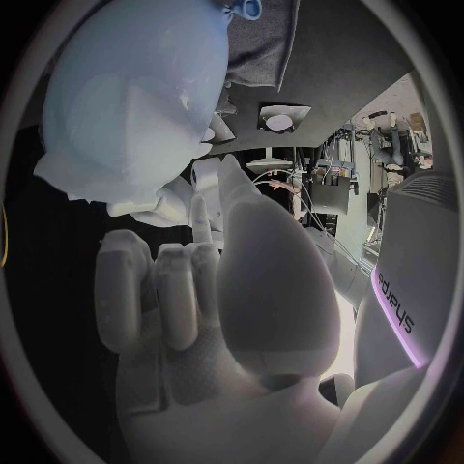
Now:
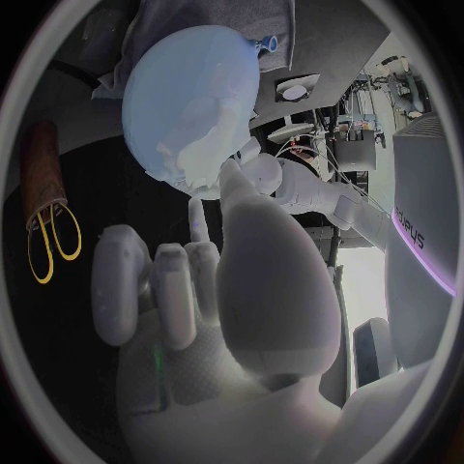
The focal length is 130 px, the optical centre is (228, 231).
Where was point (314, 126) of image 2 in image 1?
[293, 164]
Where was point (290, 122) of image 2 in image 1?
[270, 155]
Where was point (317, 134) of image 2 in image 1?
[294, 173]
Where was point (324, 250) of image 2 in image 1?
hidden
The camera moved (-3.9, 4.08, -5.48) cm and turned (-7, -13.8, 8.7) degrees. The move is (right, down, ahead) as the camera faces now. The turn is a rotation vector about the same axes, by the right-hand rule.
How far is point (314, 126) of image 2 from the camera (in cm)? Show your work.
Match in image 1: (293, 164)
Lens distortion: too large to triangulate
Estimated depth ≈ 107.4 cm
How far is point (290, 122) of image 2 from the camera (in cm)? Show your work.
Match in image 1: (270, 155)
Lens distortion: too large to triangulate
Estimated depth ≈ 119.2 cm
